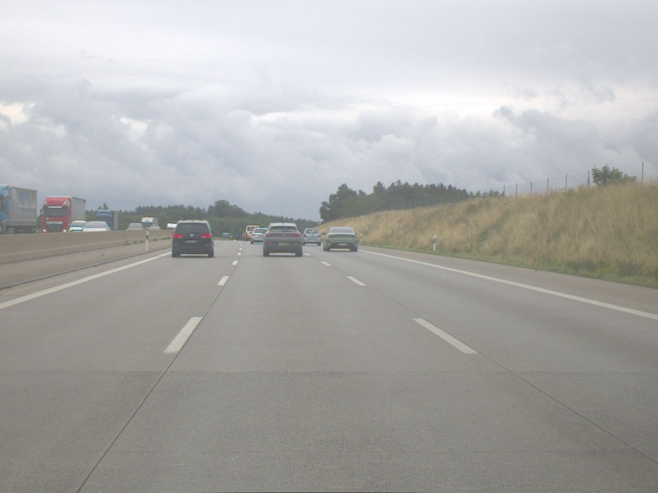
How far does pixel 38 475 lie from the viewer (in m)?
8.49

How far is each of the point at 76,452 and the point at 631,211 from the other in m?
54.5

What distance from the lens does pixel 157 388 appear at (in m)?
12.9

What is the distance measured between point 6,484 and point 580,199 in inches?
2700

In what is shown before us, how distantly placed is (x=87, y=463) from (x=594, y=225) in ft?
186

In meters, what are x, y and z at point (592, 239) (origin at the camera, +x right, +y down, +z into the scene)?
(11.37, -0.31, 60.93)

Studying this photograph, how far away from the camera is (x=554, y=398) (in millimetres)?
12356

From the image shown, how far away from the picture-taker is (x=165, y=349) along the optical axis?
16744 mm

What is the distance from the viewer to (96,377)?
13.7 metres

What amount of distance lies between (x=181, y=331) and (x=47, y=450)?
983 cm

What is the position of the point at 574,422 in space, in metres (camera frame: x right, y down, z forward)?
(1.90, 1.36, 10.94)

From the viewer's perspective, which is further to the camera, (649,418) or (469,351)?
(469,351)

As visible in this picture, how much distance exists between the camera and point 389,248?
79352 millimetres

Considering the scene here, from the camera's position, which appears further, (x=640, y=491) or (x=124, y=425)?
(x=124, y=425)

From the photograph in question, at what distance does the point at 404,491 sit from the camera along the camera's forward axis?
26.6 feet

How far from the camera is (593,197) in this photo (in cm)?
7078

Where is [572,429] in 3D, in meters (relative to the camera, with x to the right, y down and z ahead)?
(1.81, 1.35, 10.50)

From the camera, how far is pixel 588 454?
370 inches

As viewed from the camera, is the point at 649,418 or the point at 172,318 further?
the point at 172,318

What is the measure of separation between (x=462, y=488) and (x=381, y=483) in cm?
49

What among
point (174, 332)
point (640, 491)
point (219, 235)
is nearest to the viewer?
point (640, 491)

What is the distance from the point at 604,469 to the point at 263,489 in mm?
2167

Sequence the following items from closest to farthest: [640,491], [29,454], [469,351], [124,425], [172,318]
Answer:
[640,491]
[29,454]
[124,425]
[469,351]
[172,318]
